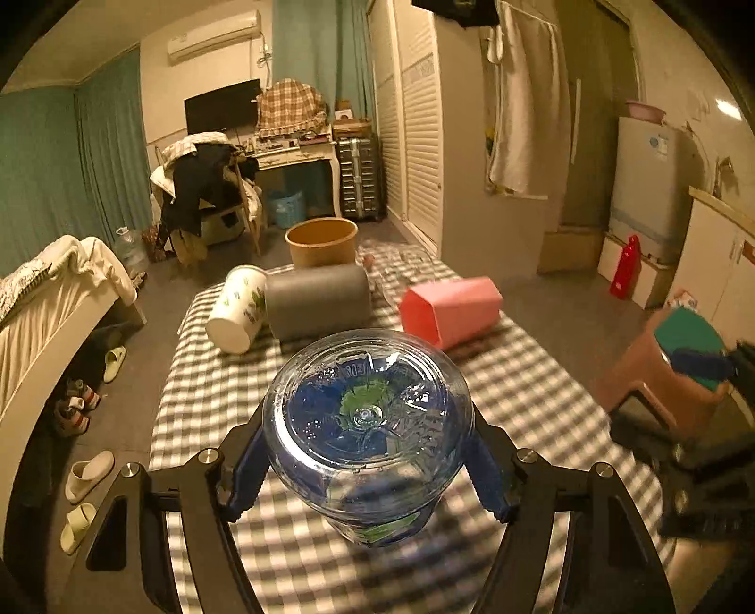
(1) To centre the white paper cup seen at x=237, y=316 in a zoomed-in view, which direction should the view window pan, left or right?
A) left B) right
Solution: A) left
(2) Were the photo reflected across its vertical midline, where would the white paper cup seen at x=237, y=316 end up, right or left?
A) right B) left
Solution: A) right
